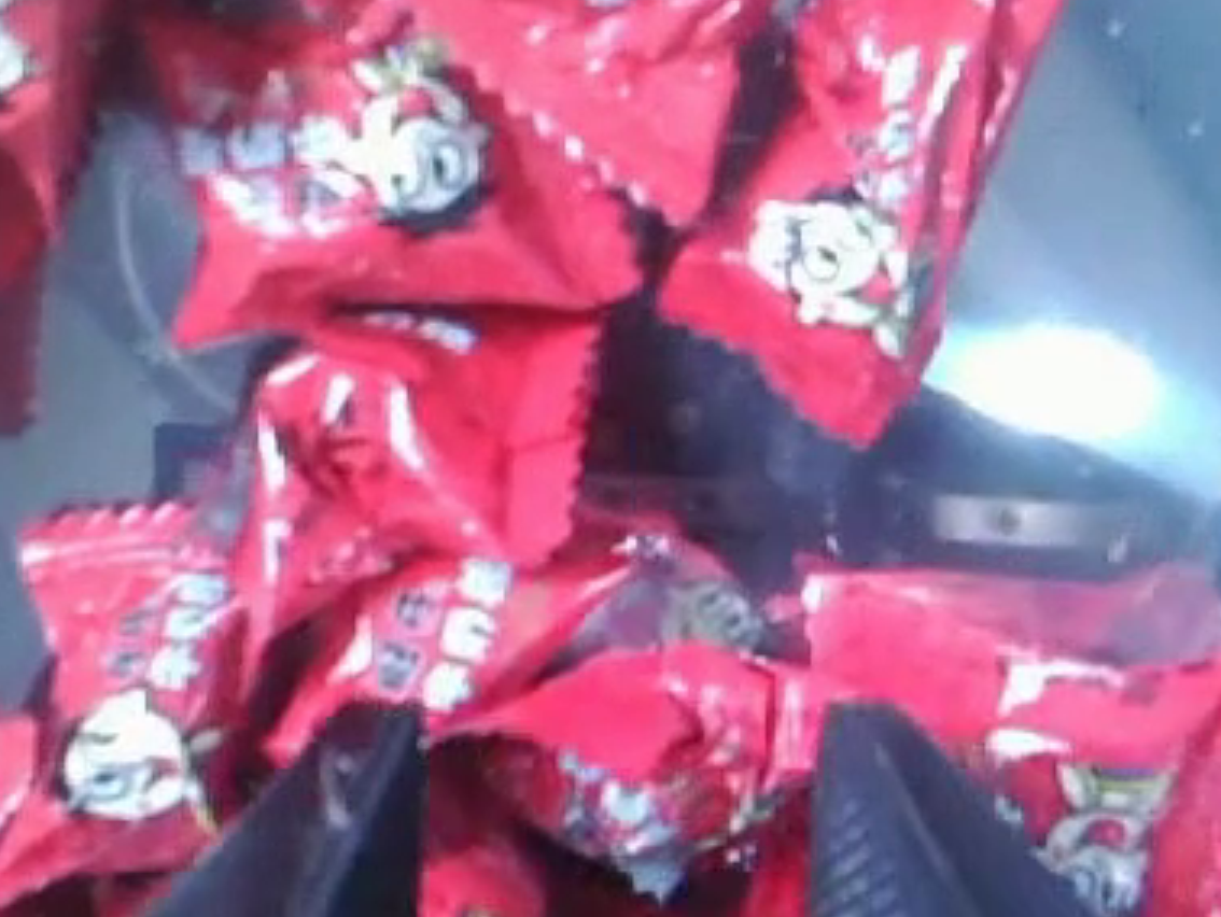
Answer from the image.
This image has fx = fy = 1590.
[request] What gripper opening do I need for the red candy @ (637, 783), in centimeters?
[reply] 2.4 cm
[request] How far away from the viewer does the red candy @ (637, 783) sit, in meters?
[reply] 0.129 m
